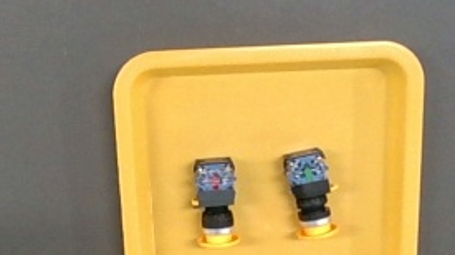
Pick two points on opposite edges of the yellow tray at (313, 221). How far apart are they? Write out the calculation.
Real span: about 26.6 cm
Opposite edges: (123, 229), (417, 217)
Apparent span = sqrt((417 - 123)^2 + (229 - 217)^2) = 294 px
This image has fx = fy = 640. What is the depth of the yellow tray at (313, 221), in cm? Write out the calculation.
Depth = focal length * real span / apparent span = 640 * 26.6 / 294 = 57.9 cm
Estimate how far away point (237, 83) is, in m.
0.573
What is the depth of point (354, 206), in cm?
60.0
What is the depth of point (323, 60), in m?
0.546
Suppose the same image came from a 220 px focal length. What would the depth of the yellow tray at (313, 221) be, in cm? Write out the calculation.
Depth = focal length * real span / apparent span = 220 * 26.6 / 294 = 19.9 cm
